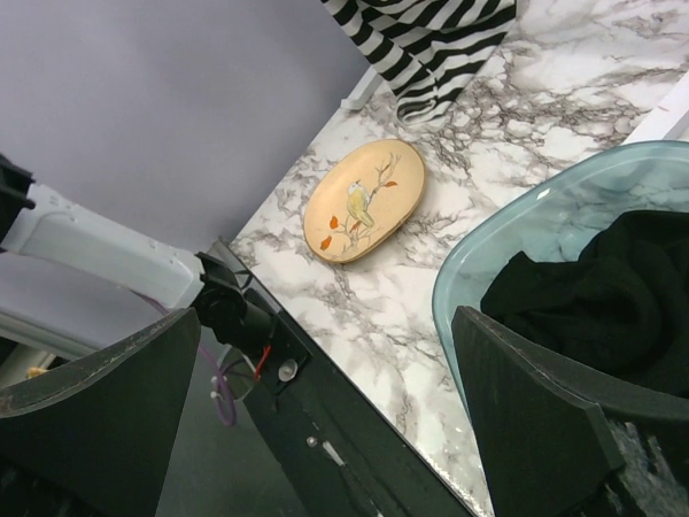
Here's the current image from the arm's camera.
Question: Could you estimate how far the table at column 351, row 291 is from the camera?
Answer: The camera is 588 mm from the table at column 351, row 291.

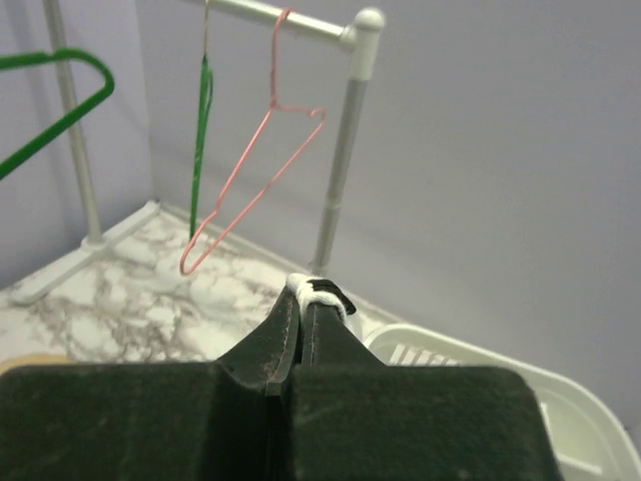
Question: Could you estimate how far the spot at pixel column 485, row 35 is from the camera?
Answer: The camera is 548 mm from the spot at pixel column 485, row 35.

